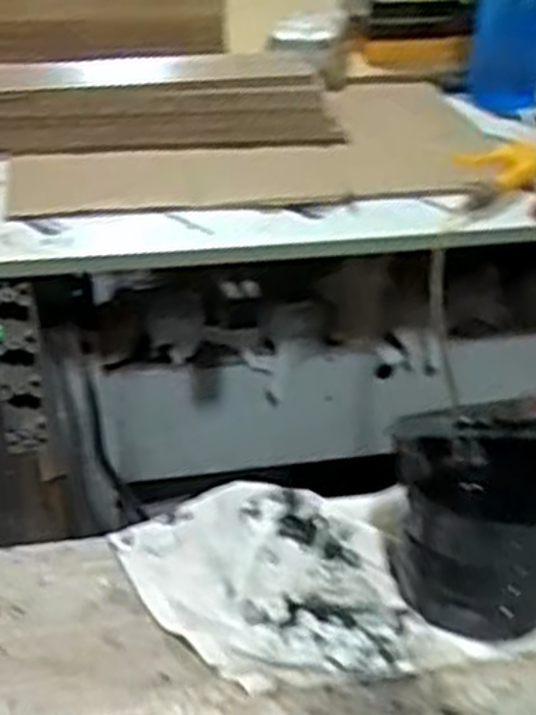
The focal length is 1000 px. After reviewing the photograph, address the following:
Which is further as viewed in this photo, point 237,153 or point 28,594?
point 237,153

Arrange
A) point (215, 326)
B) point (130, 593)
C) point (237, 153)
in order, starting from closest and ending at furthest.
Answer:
point (130, 593) < point (237, 153) < point (215, 326)

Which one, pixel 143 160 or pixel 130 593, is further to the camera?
pixel 143 160

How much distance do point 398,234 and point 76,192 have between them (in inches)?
19.84

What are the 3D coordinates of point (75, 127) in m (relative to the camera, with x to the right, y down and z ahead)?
(-0.262, -0.310, 1.369)

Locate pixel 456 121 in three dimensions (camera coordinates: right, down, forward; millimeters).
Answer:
(284, -354, 1555)

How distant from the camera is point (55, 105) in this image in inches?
53.66

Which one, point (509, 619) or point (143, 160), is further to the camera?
point (143, 160)

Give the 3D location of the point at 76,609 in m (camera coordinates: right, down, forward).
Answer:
(-0.116, 0.153, 0.589)

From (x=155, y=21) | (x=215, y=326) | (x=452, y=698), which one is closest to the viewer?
(x=452, y=698)

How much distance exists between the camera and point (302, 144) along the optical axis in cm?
137.3

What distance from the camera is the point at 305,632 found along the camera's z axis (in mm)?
564

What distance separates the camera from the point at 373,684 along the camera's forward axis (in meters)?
0.532

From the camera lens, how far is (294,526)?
62.2 centimetres

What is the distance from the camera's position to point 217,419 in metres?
1.615

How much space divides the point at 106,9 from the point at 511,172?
836 millimetres

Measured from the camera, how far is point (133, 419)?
1599mm

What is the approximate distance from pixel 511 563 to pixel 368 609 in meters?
0.089

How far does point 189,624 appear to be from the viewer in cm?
56.6

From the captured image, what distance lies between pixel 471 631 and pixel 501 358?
3.702 ft

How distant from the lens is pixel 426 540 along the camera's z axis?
55.1cm

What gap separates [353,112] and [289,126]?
24.6 cm

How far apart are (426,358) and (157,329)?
42.8 centimetres
